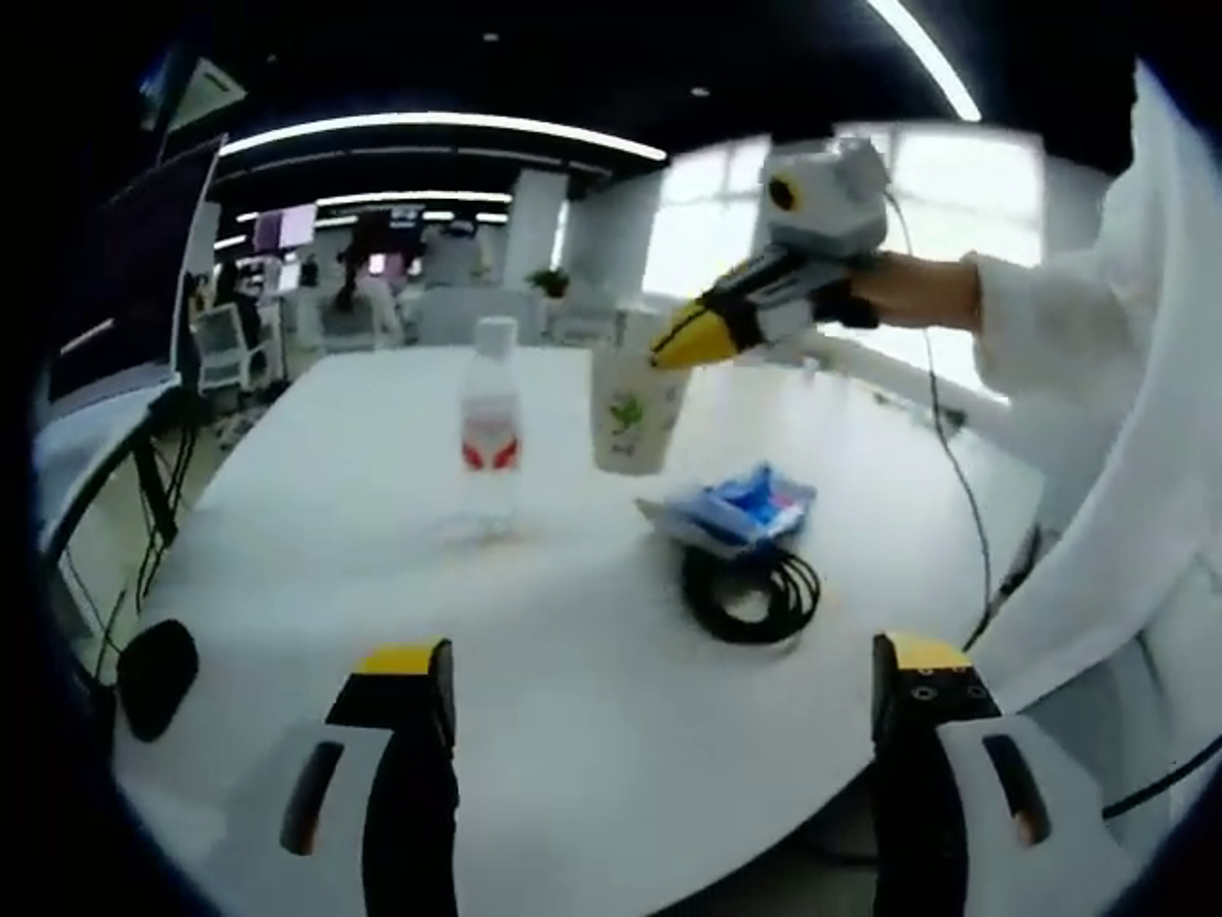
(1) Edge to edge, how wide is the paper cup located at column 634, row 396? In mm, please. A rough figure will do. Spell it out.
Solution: Fifty-six millimetres.
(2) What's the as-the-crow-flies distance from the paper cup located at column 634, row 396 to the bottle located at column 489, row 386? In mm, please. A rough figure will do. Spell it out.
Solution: One hundred thirteen millimetres.
